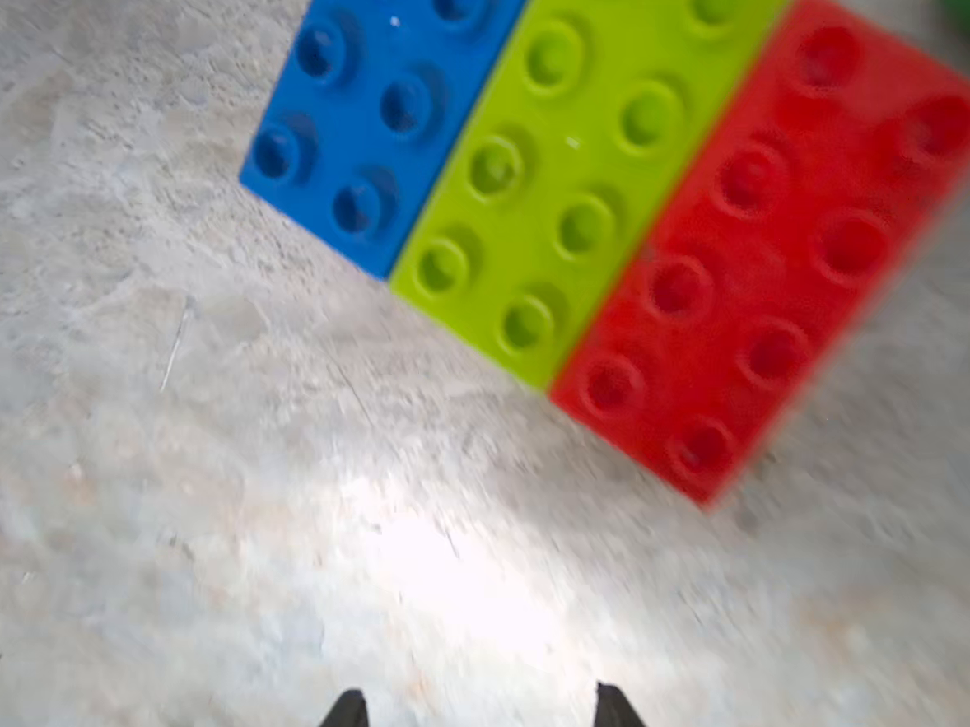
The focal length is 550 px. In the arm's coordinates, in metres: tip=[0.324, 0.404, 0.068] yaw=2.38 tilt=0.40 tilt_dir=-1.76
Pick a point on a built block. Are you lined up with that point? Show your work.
Built block: pixel (851, 135)
Spot straight below the gripper: (520, 584)
Gap right in the image: about 0.054 m
Gap up in the image: about 0.087 m
Image right, in the arm's axes = (cos(yaw), sin(yaw)) = (cos(2.38), sin(2.38)) = (-0.724, 0.690)
Image up, in the arm's axes = (-sin(yaw), cos(yaw)) = (-0.690, -0.724)
Move = gap right * image right + gap up * image up = 0.054 * (-0.724, 0.690) + 0.087 * (-0.690, -0.724) = (-0.099, -0.026) m
Target = tip + move = (0.324, 0.404) + (-0.099, -0.026) = (0.225, 0.378) m
Length of the move = sqrt((-0.099)^2 + (-0.026)^2) = 0.102 m
Lined up (within 0.02 m)? 0.102 >= 0.02, so no
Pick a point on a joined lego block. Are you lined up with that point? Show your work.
Joined lego block: pixel (654, 11)
Spot straight below the gripper: (520, 584)
Gap right in the image: about 0.024 m
Gap up in the image: about 0.105 m
Image right, in the arm's axes = (cos(yaw), sin(yaw)) = (cos(2.38), sin(2.38)) = (-0.724, 0.690)
Image up, in the arm's axes = (-sin(yaw), cos(yaw)) = (-0.690, -0.724)
Move = gap right * image right + gap up * image up = 0.024 * (-0.724, 0.690) + 0.105 * (-0.690, -0.724) = (-0.090, -0.059) m
Target = tip + move = (0.324, 0.404) + (-0.090, -0.059) = (0.234, 0.345) m
Length of the move = sqrt((-0.090)^2 + (-0.059)^2) = 0.108 m
Lined up (within 0.02 m)? 0.108 >= 0.02, so no
